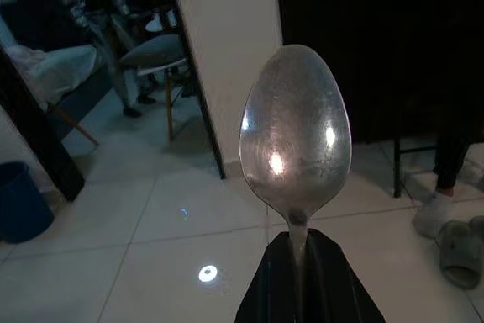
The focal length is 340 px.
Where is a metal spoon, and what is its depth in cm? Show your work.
Pixel: (295, 139)
Edges: (241, 166), (349, 166)
Span in pixels = 349 - 241 = 108 px
Actual span ~ 3.7 cm
Distance from the camera = focal length * actual span / span in pixels = 340 * 3.7 / 108 = 11.6 cm
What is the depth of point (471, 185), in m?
1.198
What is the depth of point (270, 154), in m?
0.114
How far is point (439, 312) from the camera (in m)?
0.878
